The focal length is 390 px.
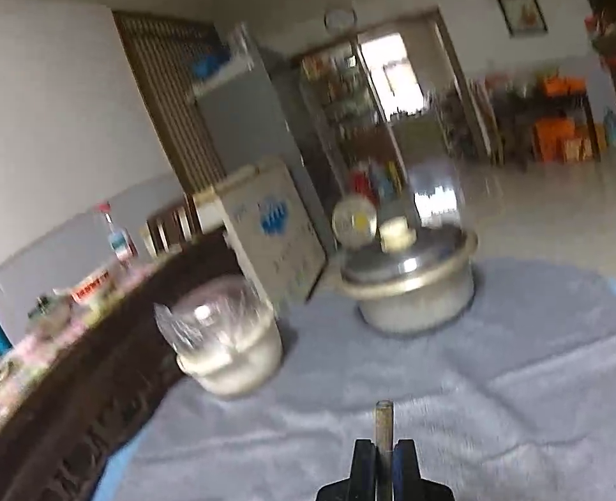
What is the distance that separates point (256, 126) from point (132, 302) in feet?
8.193

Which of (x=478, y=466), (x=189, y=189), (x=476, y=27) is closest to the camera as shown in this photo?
(x=478, y=466)

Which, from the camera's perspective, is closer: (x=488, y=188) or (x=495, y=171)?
(x=488, y=188)

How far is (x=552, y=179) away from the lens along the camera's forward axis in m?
2.953

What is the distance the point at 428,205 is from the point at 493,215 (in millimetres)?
867

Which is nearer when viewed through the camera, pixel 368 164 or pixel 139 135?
pixel 139 135

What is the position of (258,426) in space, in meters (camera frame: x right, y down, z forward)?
(-0.072, 0.231, 0.489)

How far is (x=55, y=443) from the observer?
47.1 cm

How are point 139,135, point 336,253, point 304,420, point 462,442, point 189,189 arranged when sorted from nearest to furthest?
point 462,442
point 304,420
point 139,135
point 189,189
point 336,253

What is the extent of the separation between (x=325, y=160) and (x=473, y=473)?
11.235 feet

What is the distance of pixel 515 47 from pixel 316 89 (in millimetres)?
2364

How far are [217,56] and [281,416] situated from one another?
3154 millimetres

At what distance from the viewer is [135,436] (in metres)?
0.622

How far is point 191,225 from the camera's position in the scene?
4.942 ft

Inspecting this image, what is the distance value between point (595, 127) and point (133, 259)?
172.58 inches

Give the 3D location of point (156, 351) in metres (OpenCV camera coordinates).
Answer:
(-0.316, 0.187, 0.748)

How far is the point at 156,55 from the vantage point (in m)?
2.740

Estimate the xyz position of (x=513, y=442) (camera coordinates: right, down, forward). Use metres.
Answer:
(0.187, 0.171, 0.292)

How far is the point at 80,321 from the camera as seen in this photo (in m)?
0.769

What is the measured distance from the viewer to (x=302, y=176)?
118.67 inches

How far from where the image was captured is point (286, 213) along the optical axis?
99.39 inches

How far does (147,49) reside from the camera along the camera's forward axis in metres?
2.633

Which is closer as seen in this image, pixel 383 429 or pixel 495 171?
pixel 383 429
